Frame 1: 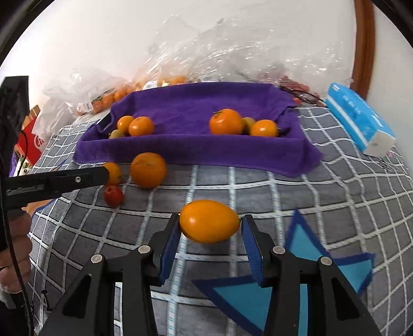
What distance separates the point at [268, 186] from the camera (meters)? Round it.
About 0.16 m from the camera.
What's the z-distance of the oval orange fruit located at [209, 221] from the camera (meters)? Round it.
About 0.10 m.
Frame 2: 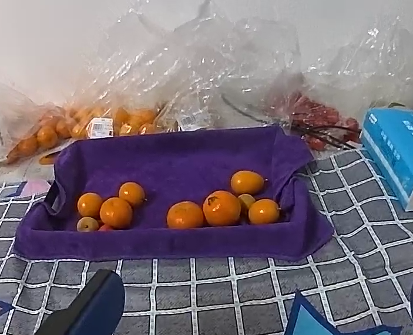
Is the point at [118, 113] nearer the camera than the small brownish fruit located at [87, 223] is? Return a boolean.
false
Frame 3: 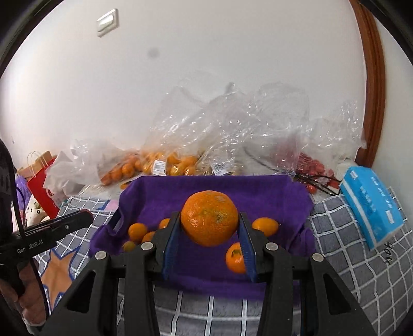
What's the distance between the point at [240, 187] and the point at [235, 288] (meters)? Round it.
My estimate is 0.19 m.
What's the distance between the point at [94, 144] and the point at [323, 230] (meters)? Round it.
roughly 0.53 m
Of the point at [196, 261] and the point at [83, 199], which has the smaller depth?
The point at [196, 261], I think.
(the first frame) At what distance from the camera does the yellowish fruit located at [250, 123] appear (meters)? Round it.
Depth: 0.21 m.
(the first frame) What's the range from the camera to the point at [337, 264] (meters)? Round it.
The point at [337, 264] sits about 0.09 m away.
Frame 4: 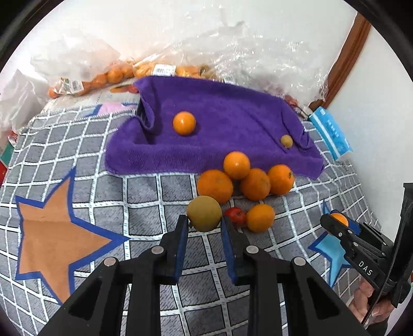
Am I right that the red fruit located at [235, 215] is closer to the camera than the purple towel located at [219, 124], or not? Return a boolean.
true
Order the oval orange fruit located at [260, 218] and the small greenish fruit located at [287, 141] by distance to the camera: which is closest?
Looks like the oval orange fruit.
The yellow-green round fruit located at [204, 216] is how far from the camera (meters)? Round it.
The depth is 0.11 m.
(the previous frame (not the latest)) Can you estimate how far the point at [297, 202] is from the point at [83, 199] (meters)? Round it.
Roughly 0.53 m.
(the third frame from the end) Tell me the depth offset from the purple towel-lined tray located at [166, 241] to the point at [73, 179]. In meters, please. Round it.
The point at [73, 179] is farther by 0.12 m.
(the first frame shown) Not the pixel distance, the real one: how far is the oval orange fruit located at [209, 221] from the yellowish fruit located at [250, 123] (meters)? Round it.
Best guess: 0.16 m.
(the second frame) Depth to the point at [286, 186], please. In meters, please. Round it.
Its depth is about 0.43 m.
